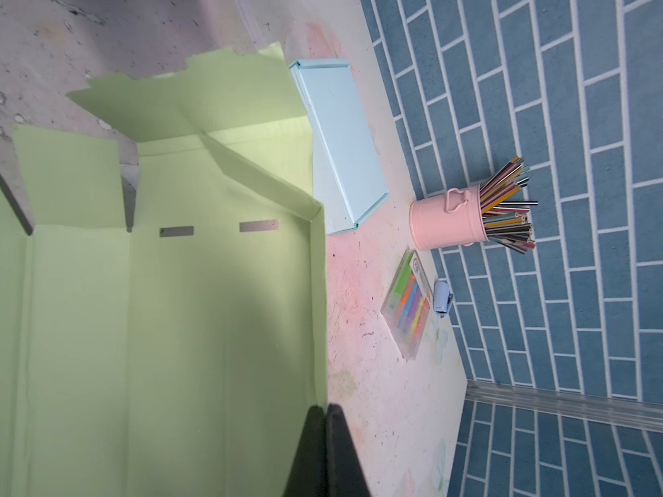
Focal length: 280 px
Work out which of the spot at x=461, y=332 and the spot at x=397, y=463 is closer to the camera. spot at x=397, y=463
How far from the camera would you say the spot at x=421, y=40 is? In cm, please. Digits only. 49.7
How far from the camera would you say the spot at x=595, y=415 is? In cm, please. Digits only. 58.9
